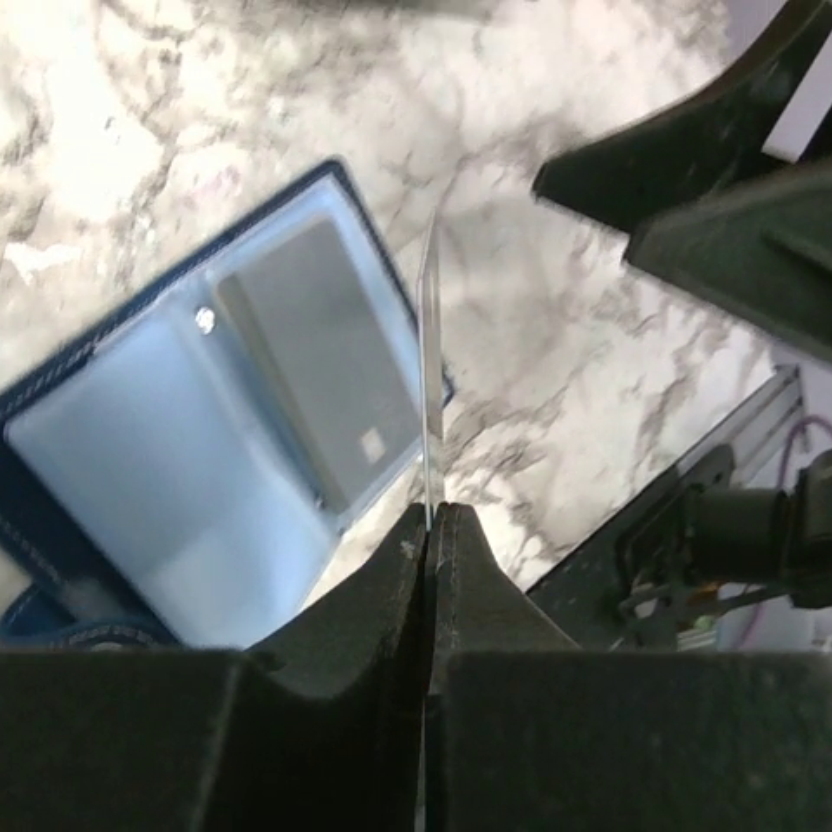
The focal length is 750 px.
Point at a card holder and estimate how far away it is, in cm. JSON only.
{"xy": [170, 468], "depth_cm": 20.3}
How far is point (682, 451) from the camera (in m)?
0.514
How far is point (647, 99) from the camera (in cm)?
49.0
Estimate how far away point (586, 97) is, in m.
0.424
